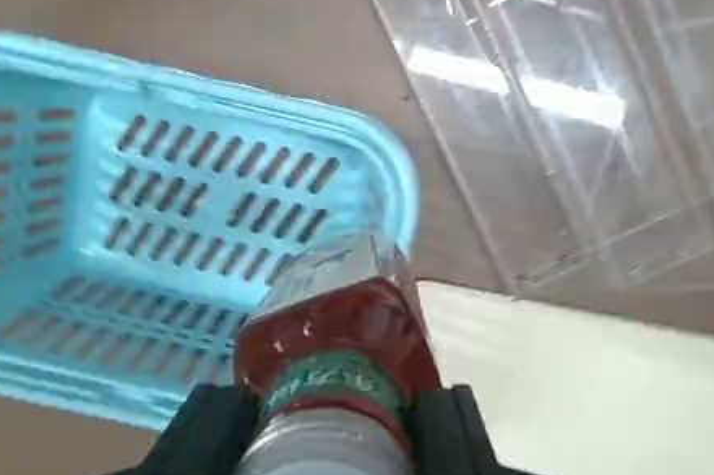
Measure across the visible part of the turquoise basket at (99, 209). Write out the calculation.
Actual size ≈ 23.3 cm
Opposite edges: (100, 415), (178, 71)
Apparent size = √((178 − 100)² + (415 − 71)²) = 353 px
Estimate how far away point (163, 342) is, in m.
0.49
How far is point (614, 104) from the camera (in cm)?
54.2
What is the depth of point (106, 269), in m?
0.58
